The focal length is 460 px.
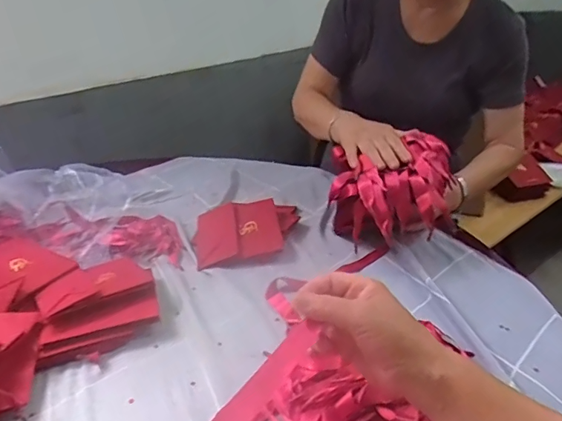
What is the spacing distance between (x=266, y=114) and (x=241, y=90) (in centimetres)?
11.8

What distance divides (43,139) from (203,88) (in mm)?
545

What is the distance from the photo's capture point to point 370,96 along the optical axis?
1068 millimetres

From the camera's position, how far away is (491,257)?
715 millimetres

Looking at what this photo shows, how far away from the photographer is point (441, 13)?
33.52 inches

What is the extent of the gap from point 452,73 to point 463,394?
77.8 centimetres

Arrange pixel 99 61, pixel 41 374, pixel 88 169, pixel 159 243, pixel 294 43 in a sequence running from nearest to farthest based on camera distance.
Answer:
pixel 41 374
pixel 159 243
pixel 88 169
pixel 294 43
pixel 99 61

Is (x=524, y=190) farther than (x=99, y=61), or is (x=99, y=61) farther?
(x=524, y=190)

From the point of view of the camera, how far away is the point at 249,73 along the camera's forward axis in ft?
4.332

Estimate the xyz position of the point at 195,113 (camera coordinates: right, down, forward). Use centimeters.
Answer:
(-26.5, -30.1, 142.5)

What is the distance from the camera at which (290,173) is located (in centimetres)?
106.1

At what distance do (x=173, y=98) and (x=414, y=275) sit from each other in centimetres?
102.7

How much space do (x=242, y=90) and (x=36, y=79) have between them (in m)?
0.646

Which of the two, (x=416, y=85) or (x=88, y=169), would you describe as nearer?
(x=88, y=169)

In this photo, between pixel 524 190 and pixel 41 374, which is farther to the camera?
pixel 524 190

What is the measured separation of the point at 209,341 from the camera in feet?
1.867

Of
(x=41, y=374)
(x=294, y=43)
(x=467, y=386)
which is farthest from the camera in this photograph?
(x=294, y=43)

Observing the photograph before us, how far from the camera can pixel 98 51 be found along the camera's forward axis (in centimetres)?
141.2

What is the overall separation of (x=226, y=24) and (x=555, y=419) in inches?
48.62

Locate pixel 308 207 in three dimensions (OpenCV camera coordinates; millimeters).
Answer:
(55, -5, 910)

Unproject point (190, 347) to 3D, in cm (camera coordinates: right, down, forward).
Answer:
(-11.1, 16.8, 56.1)

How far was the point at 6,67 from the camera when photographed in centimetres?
138.1

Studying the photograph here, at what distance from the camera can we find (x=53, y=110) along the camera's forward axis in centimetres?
144.8
